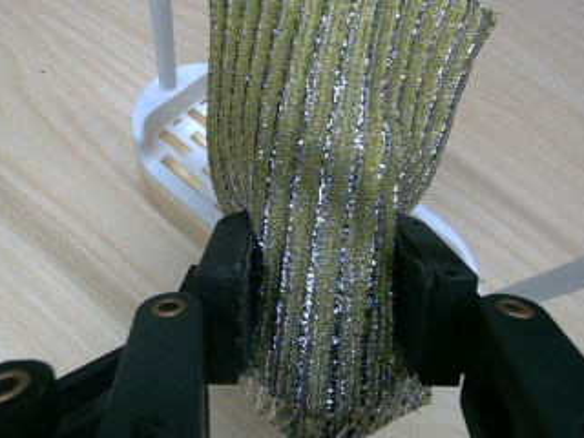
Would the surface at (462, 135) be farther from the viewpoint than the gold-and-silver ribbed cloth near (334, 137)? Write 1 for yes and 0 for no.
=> 1
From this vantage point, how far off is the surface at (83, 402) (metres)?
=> Roughly 0.063 metres.
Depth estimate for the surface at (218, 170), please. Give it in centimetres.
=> Roughly 11.0 centimetres.
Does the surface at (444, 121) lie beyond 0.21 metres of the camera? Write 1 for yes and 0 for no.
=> 0
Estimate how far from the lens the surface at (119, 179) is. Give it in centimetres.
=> Roughly 17.8 centimetres.
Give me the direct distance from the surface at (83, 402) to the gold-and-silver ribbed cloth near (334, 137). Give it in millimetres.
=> Roughly 64 millimetres.
